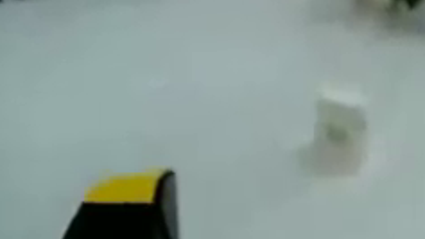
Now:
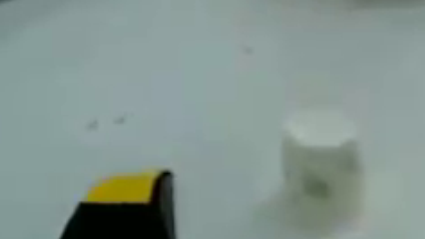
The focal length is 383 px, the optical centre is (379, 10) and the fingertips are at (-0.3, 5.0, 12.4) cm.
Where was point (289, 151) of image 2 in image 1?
[322, 110]
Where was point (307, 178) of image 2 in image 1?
[331, 130]
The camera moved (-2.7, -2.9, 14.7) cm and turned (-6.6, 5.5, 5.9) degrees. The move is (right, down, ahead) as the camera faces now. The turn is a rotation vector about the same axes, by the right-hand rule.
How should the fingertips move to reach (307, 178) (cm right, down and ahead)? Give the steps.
Same point in image 1: (331, 130)
Lens distortion: too large to triangulate
Depth by eye: about 23.5 cm
Right of the camera: about -4.8 cm
Down from the camera: about 11.2 cm
From the fingertips = (right, down, depth) - fingertips = (-4.8, 11.2, 23.5) - (-0.3, 5.0, 12.4) = (-4.5, 6.2, 11.1) cm
Between the fingers? no
